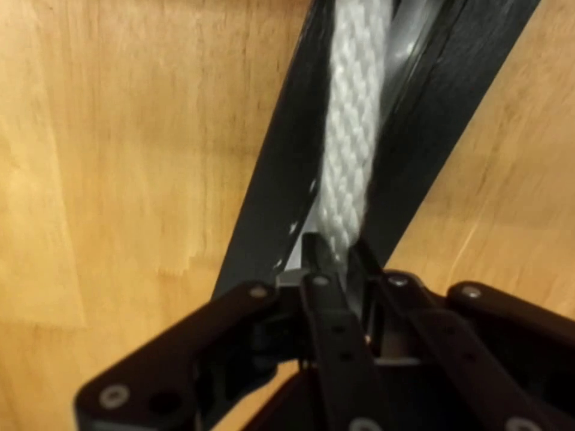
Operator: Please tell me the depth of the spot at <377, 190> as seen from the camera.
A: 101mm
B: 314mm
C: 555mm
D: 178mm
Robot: D
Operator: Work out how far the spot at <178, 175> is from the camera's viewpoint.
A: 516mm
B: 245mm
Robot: B
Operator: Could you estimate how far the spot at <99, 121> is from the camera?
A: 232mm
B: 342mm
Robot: A
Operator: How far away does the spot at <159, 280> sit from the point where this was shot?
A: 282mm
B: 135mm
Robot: A
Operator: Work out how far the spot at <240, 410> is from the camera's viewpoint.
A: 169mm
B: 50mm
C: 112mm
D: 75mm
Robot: C
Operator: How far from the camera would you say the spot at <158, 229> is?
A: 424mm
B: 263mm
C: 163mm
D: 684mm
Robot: B
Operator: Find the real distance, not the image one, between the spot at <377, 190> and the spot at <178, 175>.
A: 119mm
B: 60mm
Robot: A
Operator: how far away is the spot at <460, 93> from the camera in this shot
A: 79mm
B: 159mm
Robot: B
